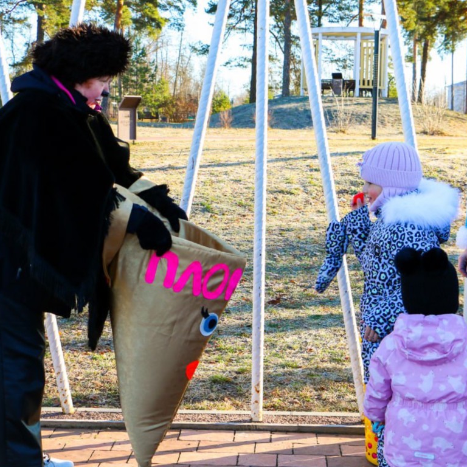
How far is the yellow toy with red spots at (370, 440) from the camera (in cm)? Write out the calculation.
Opposite edges: (369, 421), (371, 464)
Real span ≈ 17.4 cm
Span in the image = sqrt((371 - 369)^2 + (464 - 421)^2) = 43 px
Focal length ≈ 740 px
Depth = focal length * real span / span in the image = 740 * 17.4 / 43 = 299.4 cm
